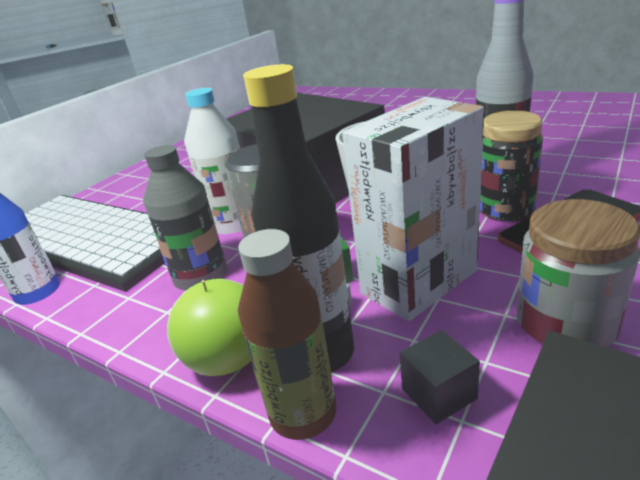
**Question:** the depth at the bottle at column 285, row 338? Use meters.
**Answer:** 0.289m

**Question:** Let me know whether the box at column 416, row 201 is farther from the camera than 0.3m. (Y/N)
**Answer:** Y

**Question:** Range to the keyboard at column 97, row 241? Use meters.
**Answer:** 0.599m

